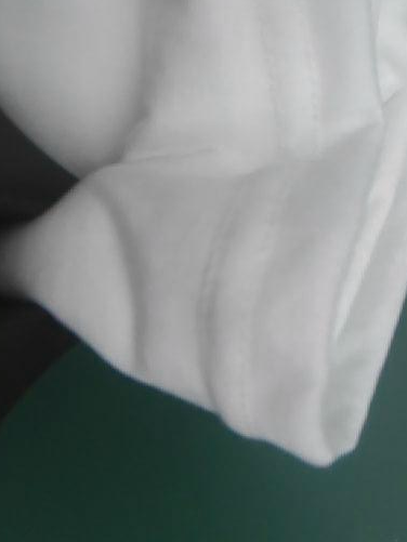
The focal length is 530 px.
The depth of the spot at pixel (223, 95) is 0.105 m.
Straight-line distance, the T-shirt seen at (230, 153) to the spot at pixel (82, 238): 0.034 m.
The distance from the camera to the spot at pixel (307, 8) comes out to 0.102 m.
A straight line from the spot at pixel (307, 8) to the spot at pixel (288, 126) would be 0.022 m long.
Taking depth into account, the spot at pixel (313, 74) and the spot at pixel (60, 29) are 0.049 m apart.
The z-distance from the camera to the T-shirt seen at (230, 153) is 0.107 m.
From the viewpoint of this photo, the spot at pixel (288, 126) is 0.107 m away.
